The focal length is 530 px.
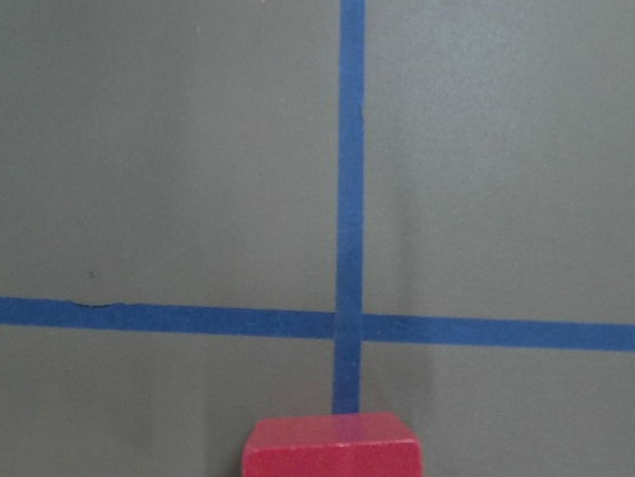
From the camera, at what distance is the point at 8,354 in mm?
192

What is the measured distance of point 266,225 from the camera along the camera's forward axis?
0.666 feet

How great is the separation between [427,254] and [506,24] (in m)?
0.101

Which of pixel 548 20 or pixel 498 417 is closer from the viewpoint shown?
pixel 498 417

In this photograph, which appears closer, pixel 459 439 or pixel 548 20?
pixel 459 439

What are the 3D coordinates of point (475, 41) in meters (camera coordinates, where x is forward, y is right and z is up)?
(0.219, 0.064, 0.080)

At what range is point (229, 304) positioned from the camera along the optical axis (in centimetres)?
19.8

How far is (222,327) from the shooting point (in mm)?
196

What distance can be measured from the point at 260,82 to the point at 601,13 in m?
0.143

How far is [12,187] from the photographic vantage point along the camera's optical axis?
20.2cm

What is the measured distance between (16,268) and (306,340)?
112 mm

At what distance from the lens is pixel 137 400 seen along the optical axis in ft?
0.627

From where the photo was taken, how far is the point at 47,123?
0.677 ft

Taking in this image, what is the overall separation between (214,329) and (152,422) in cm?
4.0

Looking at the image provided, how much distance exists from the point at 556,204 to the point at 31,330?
204mm

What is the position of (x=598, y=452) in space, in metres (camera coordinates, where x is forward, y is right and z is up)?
(0.196, 0.102, -0.078)

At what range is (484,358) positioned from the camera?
7.83 inches

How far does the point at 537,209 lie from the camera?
209mm

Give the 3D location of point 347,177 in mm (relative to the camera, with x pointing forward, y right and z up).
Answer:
(207, 12, 24)

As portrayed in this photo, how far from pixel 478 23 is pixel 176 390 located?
18.7 centimetres
